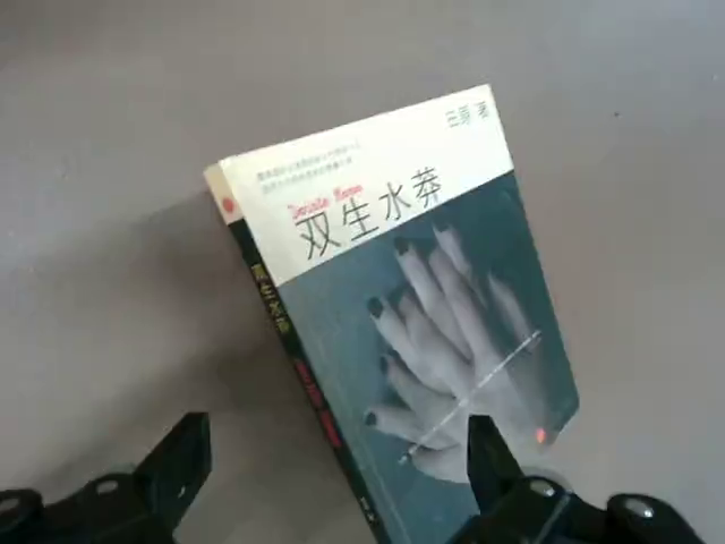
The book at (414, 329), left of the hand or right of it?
right
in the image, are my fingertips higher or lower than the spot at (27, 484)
higher
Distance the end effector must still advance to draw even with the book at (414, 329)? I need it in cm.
~5.3 cm
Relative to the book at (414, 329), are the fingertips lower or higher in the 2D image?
lower
